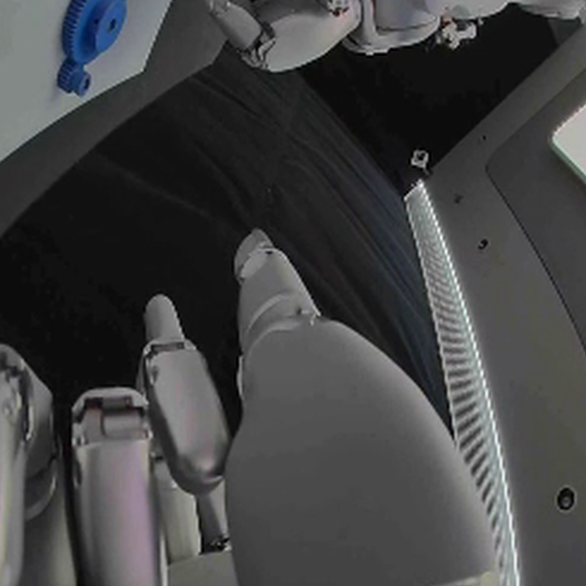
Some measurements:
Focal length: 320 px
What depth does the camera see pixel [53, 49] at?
15.0 cm.
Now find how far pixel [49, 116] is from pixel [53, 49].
4.6 cm.
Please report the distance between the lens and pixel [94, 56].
17.8 cm.
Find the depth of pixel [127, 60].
25.4 cm.
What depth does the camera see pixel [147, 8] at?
23.2 cm.
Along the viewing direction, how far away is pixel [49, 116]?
18.1 cm.
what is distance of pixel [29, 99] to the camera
15.2 cm.
